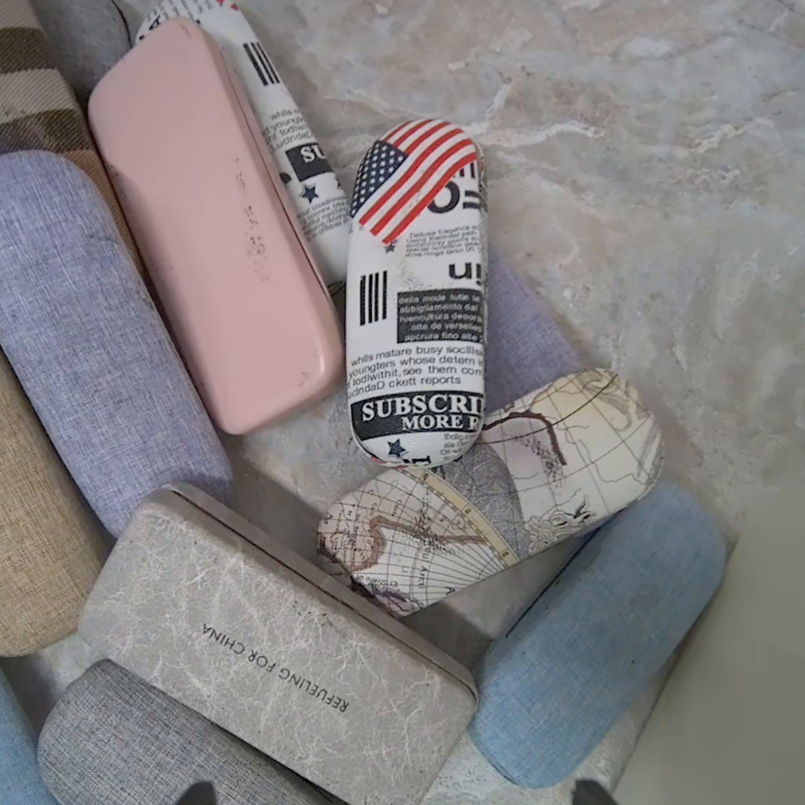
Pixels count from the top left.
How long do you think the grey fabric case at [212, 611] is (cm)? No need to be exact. 16
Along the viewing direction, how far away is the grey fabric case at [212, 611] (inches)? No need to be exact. 9
